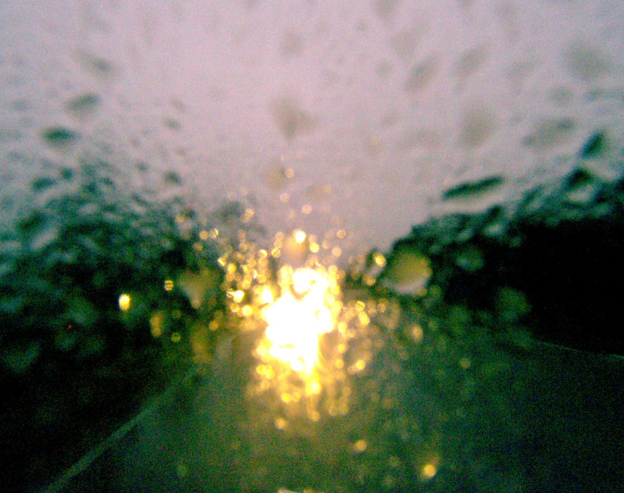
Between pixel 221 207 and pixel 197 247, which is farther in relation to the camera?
pixel 221 207

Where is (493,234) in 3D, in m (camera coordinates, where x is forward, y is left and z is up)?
(25.09, -10.60, 0.57)

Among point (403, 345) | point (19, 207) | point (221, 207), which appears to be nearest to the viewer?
point (403, 345)

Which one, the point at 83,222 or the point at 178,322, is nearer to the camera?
the point at 83,222

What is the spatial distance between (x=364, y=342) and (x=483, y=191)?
19.3 metres

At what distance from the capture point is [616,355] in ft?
28.8

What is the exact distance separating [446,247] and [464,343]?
2120 centimetres

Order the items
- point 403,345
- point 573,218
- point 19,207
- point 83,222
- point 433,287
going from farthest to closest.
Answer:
point 433,287 → point 573,218 → point 83,222 → point 19,207 → point 403,345

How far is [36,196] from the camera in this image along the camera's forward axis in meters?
13.9

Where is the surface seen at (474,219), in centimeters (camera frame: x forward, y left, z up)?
(2659, -1006, 154)

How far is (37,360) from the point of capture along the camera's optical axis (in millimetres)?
9100

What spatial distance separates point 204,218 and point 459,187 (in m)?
16.6

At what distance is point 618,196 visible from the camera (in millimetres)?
15287

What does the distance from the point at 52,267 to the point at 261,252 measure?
5080 centimetres

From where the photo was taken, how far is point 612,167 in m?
15.8

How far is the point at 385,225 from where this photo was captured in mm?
2636

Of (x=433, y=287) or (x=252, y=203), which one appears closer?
(x=433, y=287)

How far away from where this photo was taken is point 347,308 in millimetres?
25683

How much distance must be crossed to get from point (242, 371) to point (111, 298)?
1068 centimetres

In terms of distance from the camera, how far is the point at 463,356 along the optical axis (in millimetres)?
9187

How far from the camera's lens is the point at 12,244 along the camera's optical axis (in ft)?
43.6

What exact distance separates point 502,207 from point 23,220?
24.6 metres

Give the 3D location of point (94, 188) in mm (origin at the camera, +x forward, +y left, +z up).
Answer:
(14544, 7787, 2000)
